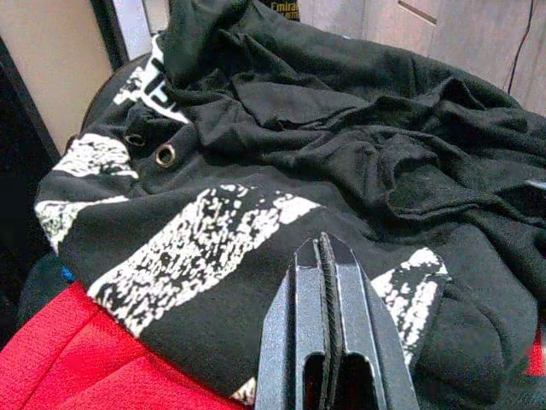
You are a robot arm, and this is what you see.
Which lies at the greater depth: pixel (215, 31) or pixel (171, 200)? pixel (215, 31)
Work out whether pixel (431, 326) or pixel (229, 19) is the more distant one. pixel (229, 19)
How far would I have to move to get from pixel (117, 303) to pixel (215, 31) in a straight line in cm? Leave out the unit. 20.7
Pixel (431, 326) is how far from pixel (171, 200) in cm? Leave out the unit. 11.1
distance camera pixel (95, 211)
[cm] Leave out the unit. 15.9
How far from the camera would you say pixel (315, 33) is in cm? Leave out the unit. 27.0
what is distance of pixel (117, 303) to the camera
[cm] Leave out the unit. 13.8
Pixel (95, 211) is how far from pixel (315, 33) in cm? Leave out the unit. 20.8
